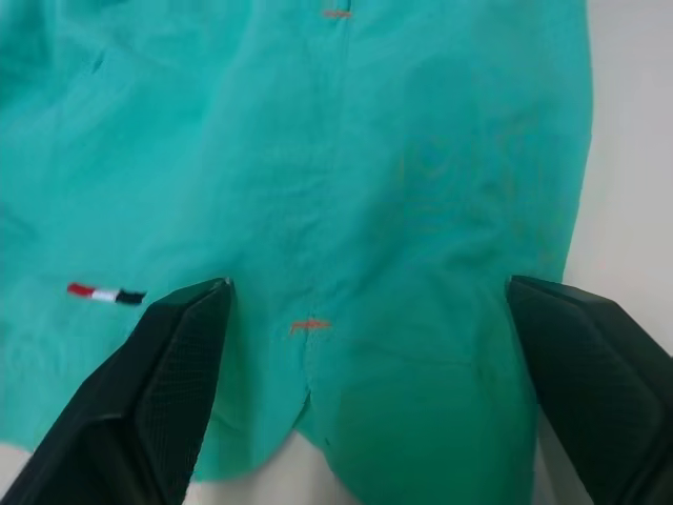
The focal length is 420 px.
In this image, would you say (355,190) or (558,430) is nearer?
(558,430)

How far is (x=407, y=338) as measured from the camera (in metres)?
0.094

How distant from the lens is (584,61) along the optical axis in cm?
10.8

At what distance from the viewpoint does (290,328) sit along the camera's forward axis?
0.099m

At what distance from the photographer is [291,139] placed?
0.360ft

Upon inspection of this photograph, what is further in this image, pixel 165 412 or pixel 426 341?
pixel 426 341

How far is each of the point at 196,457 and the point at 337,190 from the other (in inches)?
2.60

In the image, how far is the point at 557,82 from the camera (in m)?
0.105

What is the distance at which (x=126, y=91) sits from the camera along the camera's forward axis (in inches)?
5.45

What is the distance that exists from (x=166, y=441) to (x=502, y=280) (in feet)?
0.254

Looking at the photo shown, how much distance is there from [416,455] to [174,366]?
0.052m

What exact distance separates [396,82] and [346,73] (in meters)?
0.015

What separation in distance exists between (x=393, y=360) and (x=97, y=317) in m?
0.081

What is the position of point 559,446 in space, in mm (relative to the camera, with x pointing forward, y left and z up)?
(84, -46, -39)

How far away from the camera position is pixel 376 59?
4.41 inches

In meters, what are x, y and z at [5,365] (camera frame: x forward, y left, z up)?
(0.116, 0.094, -0.031)

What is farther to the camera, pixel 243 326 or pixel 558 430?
pixel 243 326

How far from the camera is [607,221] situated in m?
0.102

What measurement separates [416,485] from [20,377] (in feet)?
0.359

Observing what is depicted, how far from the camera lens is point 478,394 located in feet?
0.290

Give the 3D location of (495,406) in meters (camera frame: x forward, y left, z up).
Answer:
(0.087, -0.034, -0.032)
